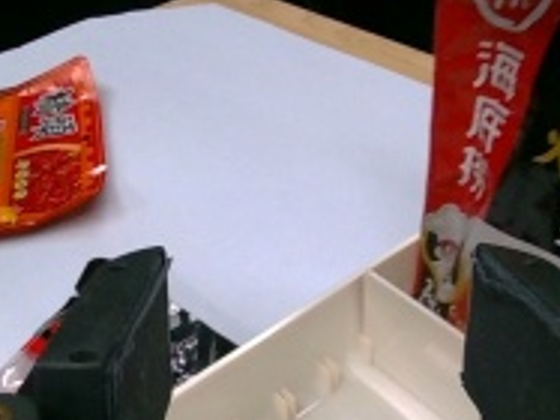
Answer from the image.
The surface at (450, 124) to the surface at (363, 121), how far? 22.6 cm
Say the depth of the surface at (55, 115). 49.0 cm
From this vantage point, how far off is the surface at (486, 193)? 24.0 cm
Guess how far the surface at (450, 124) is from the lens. 25.1 cm
